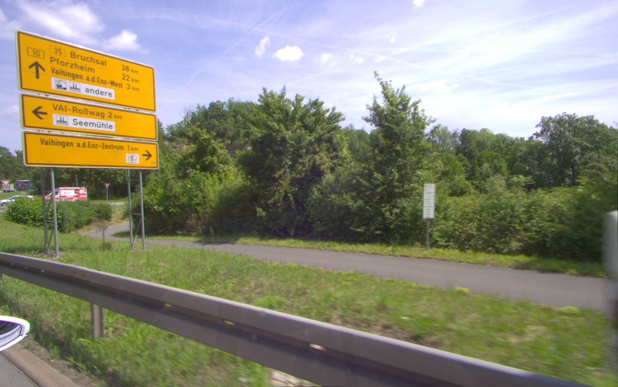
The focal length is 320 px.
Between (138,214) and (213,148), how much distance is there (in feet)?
28.1

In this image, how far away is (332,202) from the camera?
1229cm

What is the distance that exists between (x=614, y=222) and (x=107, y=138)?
12.0 m

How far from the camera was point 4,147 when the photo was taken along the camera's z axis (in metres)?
6.83

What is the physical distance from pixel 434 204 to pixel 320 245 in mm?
3865

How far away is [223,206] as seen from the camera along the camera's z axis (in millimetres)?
16723

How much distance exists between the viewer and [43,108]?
23.7ft

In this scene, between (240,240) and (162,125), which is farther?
(240,240)

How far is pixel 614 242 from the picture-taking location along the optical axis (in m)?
6.89

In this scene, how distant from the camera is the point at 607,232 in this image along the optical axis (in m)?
7.41

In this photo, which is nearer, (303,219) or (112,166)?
(112,166)

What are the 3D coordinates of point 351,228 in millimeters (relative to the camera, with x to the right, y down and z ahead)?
(1414, 949, 10606)

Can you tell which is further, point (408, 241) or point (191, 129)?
point (191, 129)

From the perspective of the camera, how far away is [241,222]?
1511cm

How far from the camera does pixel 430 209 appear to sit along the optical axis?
8.85 m

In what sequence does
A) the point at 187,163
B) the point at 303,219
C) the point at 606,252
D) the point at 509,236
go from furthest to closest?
the point at 187,163
the point at 303,219
the point at 509,236
the point at 606,252

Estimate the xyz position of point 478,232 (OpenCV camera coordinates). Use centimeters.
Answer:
(499, 94, 934)

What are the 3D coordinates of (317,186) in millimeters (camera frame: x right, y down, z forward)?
(336, -526, 13287)

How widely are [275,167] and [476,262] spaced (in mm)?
10468

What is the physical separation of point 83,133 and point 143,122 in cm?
229

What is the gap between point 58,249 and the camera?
886cm

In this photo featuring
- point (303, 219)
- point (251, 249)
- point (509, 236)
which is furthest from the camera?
point (303, 219)

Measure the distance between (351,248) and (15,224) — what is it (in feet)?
58.0
